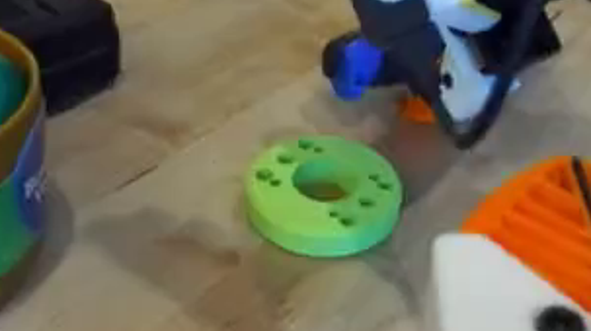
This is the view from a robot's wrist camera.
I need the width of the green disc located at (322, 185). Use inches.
roughly 3.3 inches
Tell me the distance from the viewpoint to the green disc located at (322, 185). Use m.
0.422 metres.
